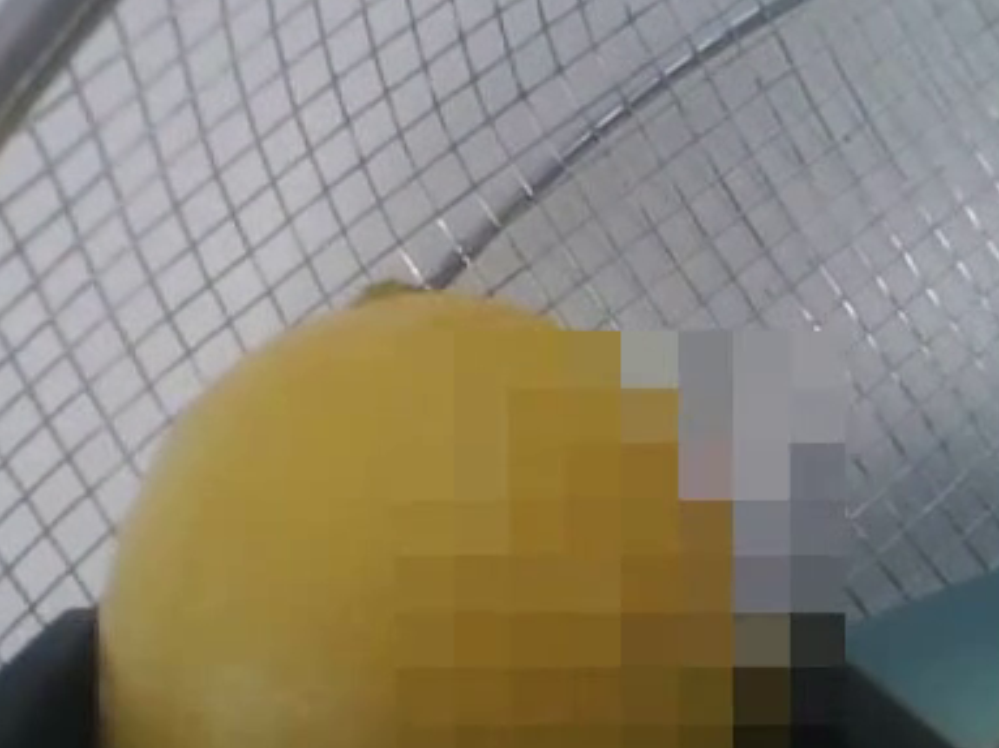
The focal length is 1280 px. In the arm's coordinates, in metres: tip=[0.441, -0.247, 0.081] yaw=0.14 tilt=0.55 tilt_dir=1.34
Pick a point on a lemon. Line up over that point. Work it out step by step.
Lemon: at (387, 652)
Going straight down, the gripper lands at: (425, 699)
Offset right in the image ≈ -0.010 m
Offset up in the image ≈ 0.006 m
Image right, in the arm's axes = (cos(yaw), sin(yaw)) = (cos(0.14), sin(0.14)) = (0.990, 0.140)
Image up, in the arm's axes = (-sin(yaw), cos(yaw)) = (-0.140, 0.990)
Move = offset right × image right + offset up × image up = -0.010 × (0.990, 0.140) + 0.006 × (-0.140, 0.990) = (-0.011, 0.005) m
Target = tip + move = (0.441, -0.247) + (-0.011, 0.005) = (0.430, -0.242) m
Length of the move = √((-0.011)² + 0.005²) = 0.012 m
Lined up already (within 0.02 m)? 0.012 < 0.02, so yes
